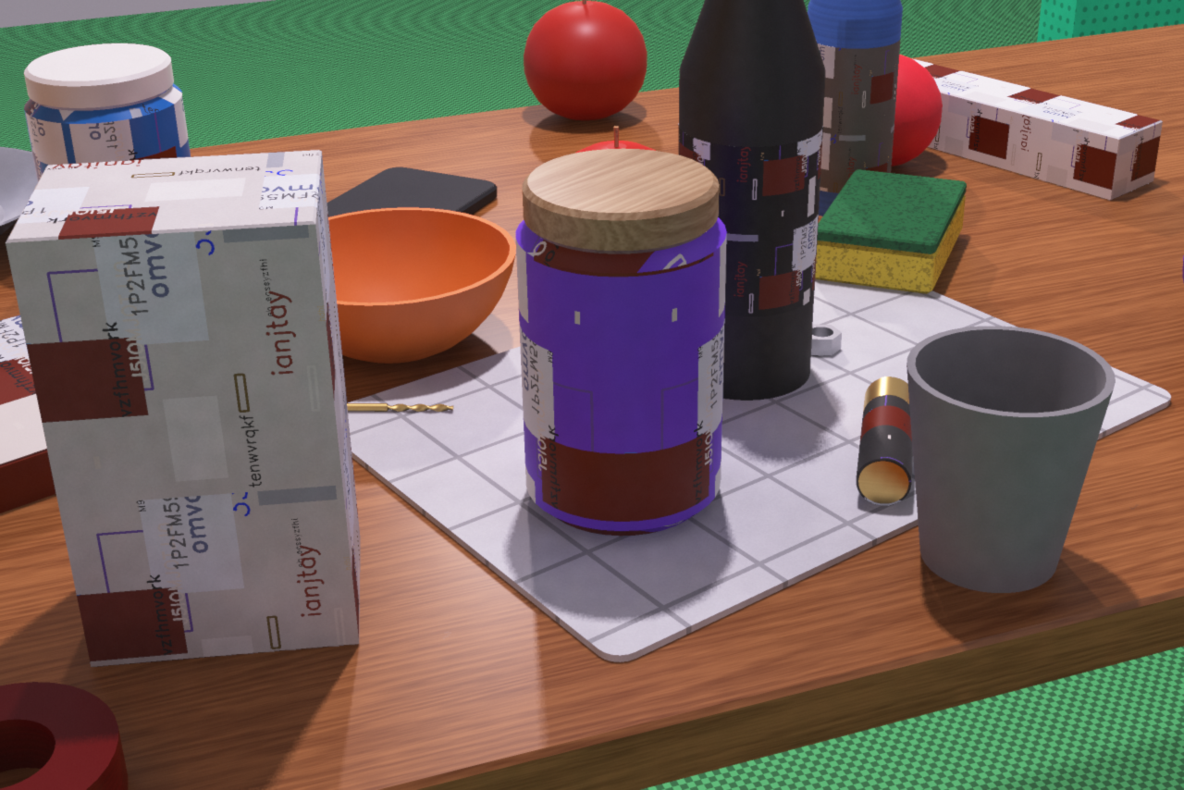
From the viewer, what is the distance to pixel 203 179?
51.0 cm

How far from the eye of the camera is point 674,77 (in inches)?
167.17

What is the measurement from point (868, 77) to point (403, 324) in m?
0.309

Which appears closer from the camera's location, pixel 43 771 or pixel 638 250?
pixel 43 771

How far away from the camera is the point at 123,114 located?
2.601 feet

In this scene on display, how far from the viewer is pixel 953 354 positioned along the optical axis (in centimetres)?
58.3

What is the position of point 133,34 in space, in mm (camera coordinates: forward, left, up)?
(4727, 1355, 1065)

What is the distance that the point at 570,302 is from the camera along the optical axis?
555 millimetres

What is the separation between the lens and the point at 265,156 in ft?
1.734

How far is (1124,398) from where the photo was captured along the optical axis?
27.21 inches

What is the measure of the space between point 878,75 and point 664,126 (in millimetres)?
214

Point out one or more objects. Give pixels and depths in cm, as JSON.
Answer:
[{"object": "nut", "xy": [825, 340], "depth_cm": 72.9}, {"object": "sponge", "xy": [890, 230], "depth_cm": 79.3}]

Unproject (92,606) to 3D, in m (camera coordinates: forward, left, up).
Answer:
(0.528, 0.165, -0.070)

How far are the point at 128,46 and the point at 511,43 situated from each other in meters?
3.827

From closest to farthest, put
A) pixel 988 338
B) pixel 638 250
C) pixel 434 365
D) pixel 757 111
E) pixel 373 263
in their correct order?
1. pixel 638 250
2. pixel 988 338
3. pixel 757 111
4. pixel 434 365
5. pixel 373 263

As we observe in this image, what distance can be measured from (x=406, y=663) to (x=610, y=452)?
0.347ft

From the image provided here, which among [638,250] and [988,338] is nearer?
[638,250]

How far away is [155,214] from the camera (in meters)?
0.484
